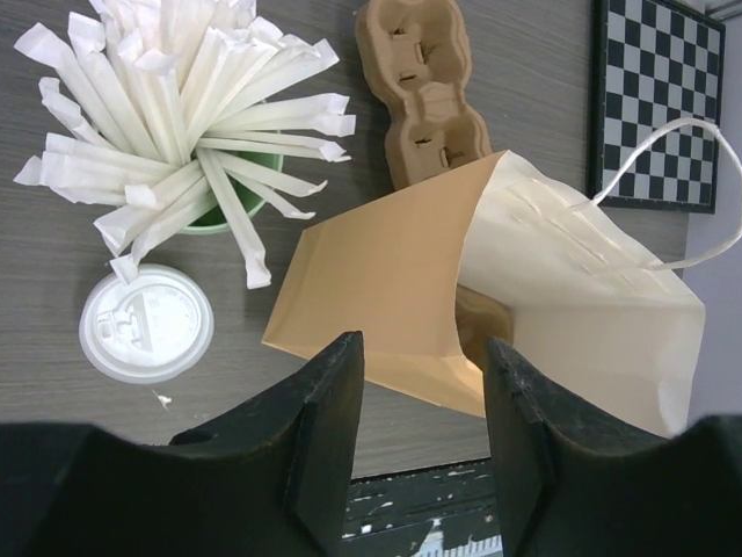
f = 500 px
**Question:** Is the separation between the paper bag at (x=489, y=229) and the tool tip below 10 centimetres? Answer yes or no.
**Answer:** No

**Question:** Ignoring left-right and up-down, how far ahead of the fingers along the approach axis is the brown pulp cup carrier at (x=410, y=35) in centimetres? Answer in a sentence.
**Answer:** In the gripper's forward direction, the gap from the tips to the brown pulp cup carrier at (x=410, y=35) measures 43.1 centimetres.

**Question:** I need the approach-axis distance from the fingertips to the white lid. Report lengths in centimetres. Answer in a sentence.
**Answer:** Depth-wise, along the approach, the white lid lies in front of the fingers by 14.8 centimetres.

